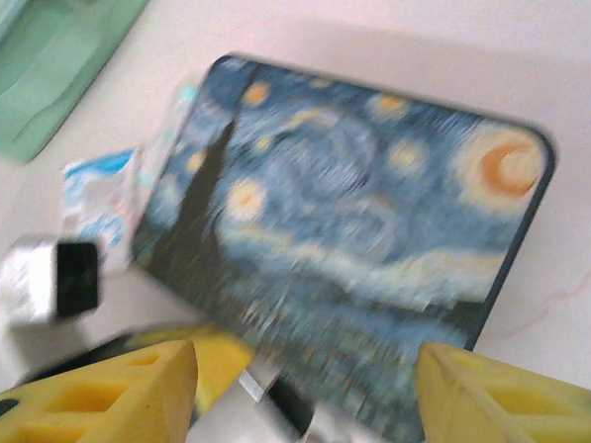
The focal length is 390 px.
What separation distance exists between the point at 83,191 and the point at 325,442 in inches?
11.26

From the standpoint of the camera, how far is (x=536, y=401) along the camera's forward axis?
0.070 m

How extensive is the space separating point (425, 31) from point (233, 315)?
209 millimetres

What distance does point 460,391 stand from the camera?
69 millimetres

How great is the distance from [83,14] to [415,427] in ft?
1.300

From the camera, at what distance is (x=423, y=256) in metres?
0.144

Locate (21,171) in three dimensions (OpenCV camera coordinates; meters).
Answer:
(-0.287, -0.052, 0.406)

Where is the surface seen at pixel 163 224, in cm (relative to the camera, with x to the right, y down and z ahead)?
(-7.0, 0.2, 20.8)

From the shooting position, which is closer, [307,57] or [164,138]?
[307,57]

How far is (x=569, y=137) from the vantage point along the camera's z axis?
0.647ft

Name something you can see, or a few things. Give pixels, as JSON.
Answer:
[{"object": "padlock", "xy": [281, 408]}]

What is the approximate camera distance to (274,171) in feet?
0.589

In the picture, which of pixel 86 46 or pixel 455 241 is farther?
pixel 86 46

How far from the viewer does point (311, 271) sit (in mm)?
162

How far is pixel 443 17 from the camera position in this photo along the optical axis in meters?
0.240

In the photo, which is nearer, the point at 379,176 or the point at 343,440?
the point at 379,176

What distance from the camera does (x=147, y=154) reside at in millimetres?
322

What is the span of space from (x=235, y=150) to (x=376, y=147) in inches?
2.82
